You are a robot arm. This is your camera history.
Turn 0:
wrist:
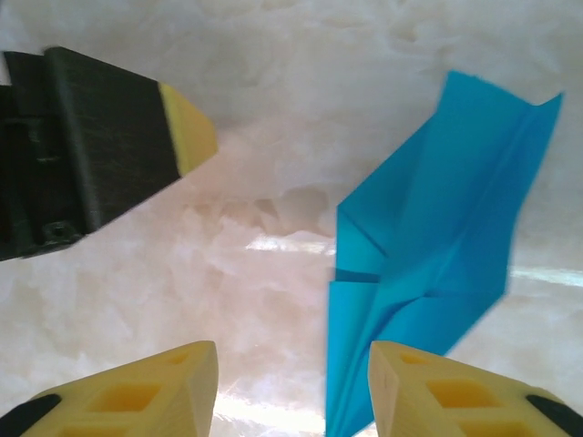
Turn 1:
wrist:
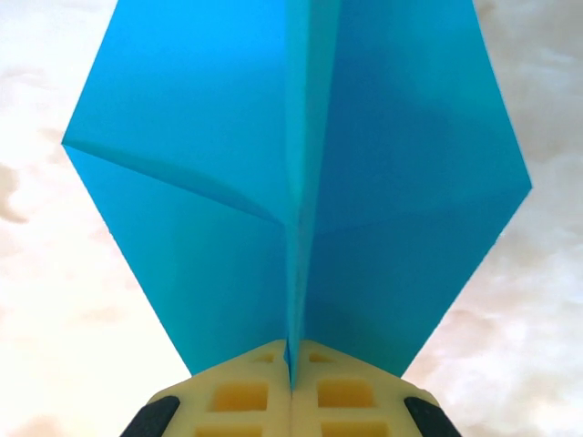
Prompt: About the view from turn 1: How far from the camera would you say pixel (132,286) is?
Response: 15.5 cm

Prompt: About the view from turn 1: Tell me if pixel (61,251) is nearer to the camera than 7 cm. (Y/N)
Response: N

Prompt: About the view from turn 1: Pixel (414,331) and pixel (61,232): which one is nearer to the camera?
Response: Pixel (414,331)

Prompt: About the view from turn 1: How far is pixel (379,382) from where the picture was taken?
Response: 6.8 cm

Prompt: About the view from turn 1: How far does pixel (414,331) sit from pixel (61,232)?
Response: 14.8 cm

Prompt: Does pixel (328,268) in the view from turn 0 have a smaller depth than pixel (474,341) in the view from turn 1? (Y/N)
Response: N

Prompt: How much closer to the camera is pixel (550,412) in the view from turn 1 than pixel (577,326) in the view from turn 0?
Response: 2.3 cm

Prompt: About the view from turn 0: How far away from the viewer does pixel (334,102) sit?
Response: 19.1 cm

